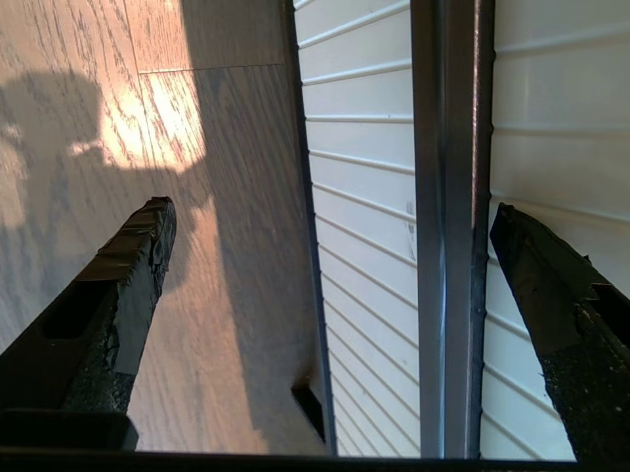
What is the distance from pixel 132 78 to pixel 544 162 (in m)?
0.328

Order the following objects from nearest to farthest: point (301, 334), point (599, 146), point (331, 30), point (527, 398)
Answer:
point (599, 146), point (527, 398), point (331, 30), point (301, 334)

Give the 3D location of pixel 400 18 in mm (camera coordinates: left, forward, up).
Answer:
(-33, 167, 85)

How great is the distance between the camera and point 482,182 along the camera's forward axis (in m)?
0.136

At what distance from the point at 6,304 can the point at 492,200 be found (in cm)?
38.3

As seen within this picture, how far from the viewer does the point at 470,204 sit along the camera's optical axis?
138mm

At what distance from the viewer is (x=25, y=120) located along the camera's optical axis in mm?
319

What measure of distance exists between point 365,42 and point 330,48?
0.123ft

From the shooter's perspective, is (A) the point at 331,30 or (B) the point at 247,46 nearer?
(A) the point at 331,30

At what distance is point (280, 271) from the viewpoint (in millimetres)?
439

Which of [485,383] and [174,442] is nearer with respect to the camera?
[485,383]

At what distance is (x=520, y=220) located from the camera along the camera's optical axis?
4.72 inches

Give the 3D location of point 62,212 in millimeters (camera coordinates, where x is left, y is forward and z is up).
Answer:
(212, 345, 20)

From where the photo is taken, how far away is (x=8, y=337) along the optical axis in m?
0.348

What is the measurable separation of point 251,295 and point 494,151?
13.15 inches

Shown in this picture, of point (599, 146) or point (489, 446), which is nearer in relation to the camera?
point (599, 146)

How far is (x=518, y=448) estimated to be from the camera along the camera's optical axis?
14.9 centimetres

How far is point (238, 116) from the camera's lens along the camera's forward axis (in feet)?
1.267

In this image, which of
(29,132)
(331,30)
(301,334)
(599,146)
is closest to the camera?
(599,146)

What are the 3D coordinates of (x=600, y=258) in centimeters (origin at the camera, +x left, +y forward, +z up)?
(-7.2, 10.9, -0.6)

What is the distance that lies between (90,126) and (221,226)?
0.140 metres

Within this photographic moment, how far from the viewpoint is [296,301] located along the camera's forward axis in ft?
1.494

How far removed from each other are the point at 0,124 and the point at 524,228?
0.367 meters
